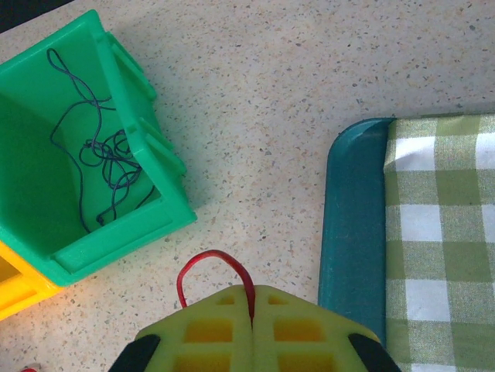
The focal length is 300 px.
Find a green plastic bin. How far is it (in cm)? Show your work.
Location: (40, 180)
Edge pixels: (20, 54), (123, 255)
Apparent size = sqrt((123 - 20)^2 + (255 - 54)^2) = 226 px
Real size: about 18.3 cm
Depth = focal length * real size / apparent size = 300 * 18.3 / 226 = 24.3 cm
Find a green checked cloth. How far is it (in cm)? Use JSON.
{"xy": [438, 170], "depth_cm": 20.3}
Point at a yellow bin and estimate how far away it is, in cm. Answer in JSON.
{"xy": [25, 287], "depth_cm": 22.7}
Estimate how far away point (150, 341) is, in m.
0.06
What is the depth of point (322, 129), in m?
0.24
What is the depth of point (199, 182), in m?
0.26
